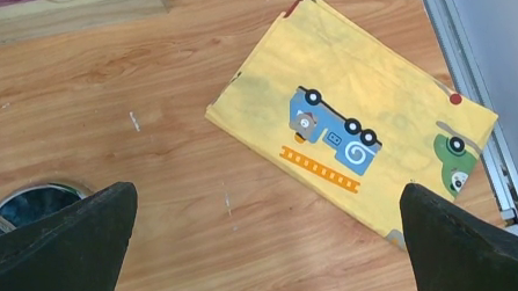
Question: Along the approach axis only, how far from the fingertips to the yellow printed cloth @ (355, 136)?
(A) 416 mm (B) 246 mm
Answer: B

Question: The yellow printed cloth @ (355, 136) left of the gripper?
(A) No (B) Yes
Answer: A

